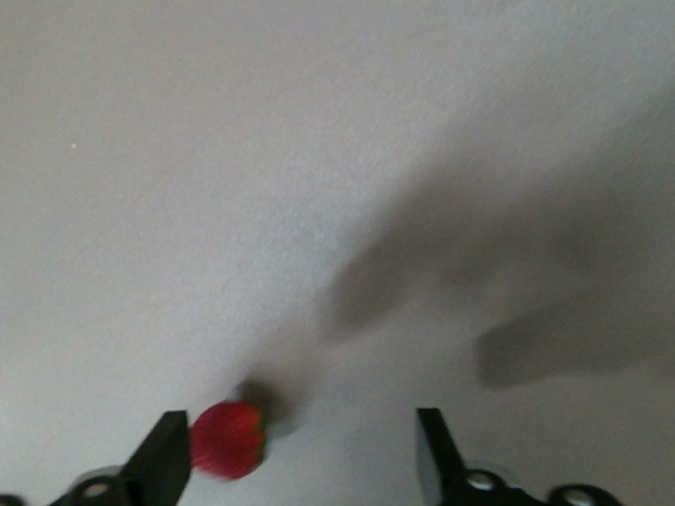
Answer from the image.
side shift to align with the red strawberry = Left 2.9 cm
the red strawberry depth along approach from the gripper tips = 1.8 cm
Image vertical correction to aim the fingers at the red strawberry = Down
